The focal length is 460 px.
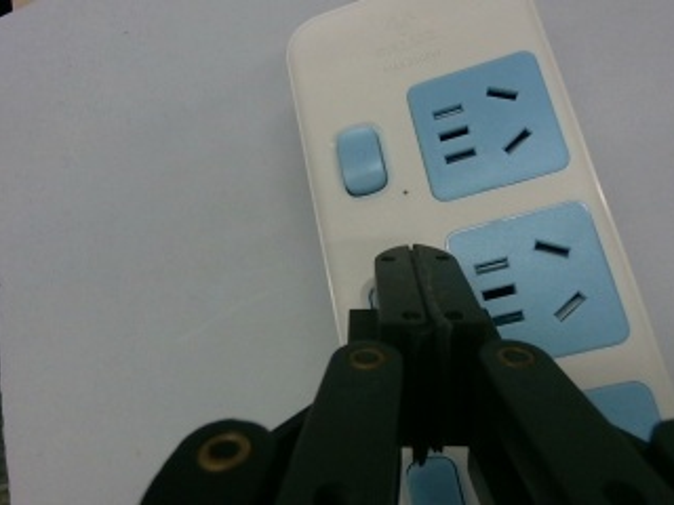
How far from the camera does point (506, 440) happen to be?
5.9 cm

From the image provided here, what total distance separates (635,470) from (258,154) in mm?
146

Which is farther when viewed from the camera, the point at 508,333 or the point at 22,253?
the point at 22,253

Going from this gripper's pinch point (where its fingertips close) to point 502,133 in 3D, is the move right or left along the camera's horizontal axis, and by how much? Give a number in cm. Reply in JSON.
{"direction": "right", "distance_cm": 2.2}

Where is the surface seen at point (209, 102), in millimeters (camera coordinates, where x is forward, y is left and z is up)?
(177, 48, 57)

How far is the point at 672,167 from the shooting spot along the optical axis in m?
0.125

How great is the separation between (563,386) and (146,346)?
0.141m

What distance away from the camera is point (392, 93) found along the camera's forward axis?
12.3 centimetres

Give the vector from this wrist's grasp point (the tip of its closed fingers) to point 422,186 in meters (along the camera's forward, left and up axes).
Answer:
(0.003, -0.003, 0.024)

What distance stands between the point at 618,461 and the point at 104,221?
0.180 metres

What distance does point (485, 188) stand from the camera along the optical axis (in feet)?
0.361

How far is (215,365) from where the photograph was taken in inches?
6.04

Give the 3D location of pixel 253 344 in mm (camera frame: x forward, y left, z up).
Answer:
(151, 27, -30)

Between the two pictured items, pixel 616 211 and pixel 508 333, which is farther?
pixel 616 211

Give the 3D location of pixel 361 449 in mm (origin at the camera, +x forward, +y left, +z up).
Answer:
(52, -3, -23)

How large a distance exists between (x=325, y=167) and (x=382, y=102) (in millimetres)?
23

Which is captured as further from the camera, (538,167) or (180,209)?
(180,209)

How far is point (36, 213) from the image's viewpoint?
18.9 centimetres

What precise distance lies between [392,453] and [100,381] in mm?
145

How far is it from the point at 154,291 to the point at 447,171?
11.1cm

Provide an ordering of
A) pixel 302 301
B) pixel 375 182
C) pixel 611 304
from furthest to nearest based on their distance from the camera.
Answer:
1. pixel 302 301
2. pixel 375 182
3. pixel 611 304

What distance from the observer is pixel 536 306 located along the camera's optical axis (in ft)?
0.332

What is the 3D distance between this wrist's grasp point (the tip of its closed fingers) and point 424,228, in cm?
1.4

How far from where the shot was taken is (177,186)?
0.173 metres

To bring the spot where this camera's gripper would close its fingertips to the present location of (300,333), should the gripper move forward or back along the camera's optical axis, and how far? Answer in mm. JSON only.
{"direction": "forward", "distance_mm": 35}

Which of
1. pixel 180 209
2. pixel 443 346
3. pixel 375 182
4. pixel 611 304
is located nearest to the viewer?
pixel 443 346

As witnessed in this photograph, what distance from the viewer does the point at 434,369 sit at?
7.4cm
